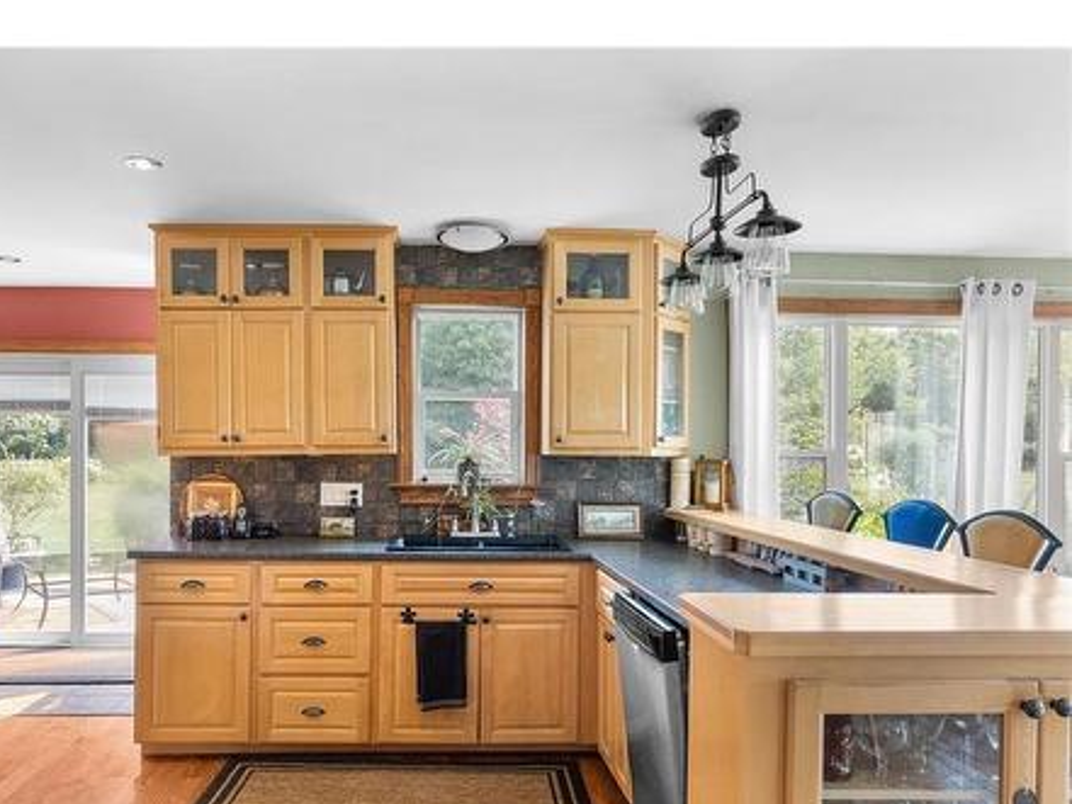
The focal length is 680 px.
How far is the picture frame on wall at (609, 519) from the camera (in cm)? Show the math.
Endpoints: (577, 520), (642, 521)
Actual size ~ 33.5 cm
Size in pixels = sqrt((642 - 577)**2 + (521 - 520)**2) = 65 px
Depth = focal length * actual size / size in pixels = 680 * 33.5 / 65 = 350.5 cm
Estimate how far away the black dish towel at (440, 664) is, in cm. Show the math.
Endpoints: (440, 620), (442, 708)
Actual size ~ 37.3 cm
Size in pixels = sqrt((442 - 440)**2 + (708 - 620)**2) = 88 px
Depth = focal length * actual size / size in pixels = 680 * 37.3 / 88 = 288.2 cm
